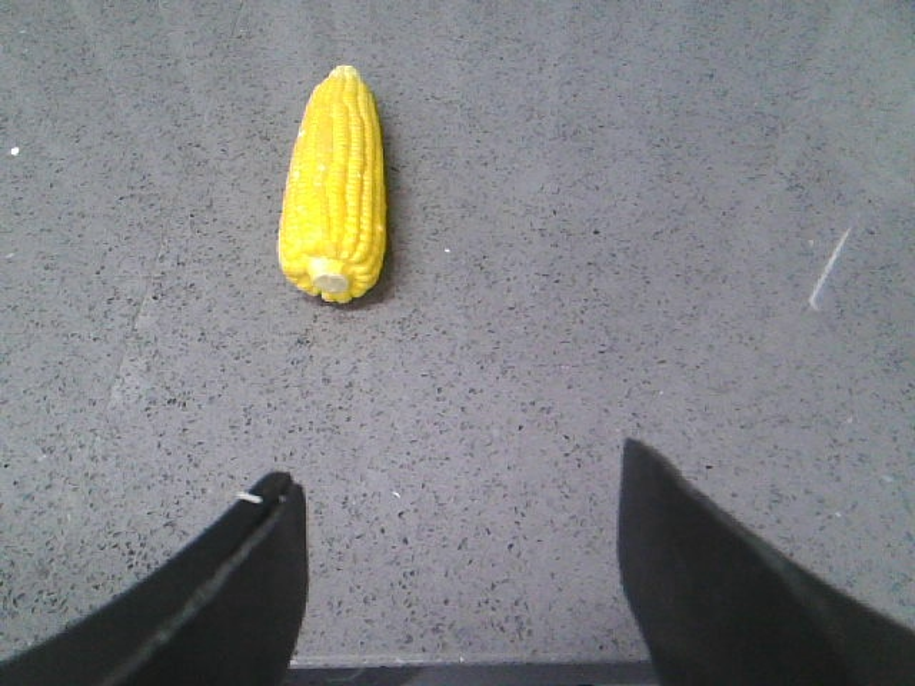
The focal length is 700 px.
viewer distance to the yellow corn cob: 33 centimeters
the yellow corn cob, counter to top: 5 centimeters
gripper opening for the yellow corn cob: 5 centimeters
